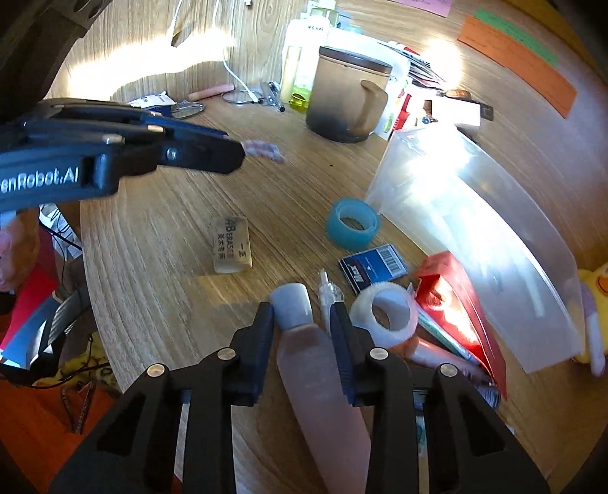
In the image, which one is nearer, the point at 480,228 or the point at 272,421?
the point at 272,421

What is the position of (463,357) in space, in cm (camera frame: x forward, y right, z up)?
(11.8, 11.1, -7.2)

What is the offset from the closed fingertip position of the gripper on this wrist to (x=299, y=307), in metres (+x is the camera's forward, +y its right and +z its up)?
(-0.011, -0.001, 0.008)

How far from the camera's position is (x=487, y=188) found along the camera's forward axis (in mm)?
216

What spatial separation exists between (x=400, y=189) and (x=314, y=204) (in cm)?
7.2

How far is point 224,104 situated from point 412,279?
351 millimetres

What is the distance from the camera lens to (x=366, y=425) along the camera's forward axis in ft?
0.33

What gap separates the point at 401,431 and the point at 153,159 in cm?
10.9

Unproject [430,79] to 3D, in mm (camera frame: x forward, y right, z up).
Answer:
(211, 173, 228)

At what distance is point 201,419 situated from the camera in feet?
0.15

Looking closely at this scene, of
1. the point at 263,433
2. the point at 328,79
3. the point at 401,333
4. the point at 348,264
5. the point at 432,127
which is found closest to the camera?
the point at 263,433

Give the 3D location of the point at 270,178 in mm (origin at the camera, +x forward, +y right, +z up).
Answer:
(205, -27, 66)

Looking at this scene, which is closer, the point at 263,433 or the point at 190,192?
the point at 263,433

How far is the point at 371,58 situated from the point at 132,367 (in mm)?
373

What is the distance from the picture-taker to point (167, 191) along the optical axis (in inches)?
6.97

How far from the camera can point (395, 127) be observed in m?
0.28

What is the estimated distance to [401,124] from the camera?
0.894 feet

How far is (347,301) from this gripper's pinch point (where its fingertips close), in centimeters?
3.5

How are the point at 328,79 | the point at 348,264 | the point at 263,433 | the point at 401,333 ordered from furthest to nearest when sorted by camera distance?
the point at 328,79
the point at 348,264
the point at 401,333
the point at 263,433

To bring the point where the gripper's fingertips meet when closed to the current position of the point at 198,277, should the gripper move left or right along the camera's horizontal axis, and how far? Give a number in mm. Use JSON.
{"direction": "left", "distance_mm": 65}

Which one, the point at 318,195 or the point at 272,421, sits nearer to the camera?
the point at 272,421

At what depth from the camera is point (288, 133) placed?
26.3 centimetres

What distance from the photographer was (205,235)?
15.7 cm

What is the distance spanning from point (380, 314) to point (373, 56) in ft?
1.00

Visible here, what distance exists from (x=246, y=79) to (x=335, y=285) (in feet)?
1.33

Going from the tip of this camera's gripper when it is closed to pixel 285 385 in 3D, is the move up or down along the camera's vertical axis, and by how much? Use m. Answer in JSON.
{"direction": "down", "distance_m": 0.031}

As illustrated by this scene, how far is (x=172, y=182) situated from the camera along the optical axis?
184 mm
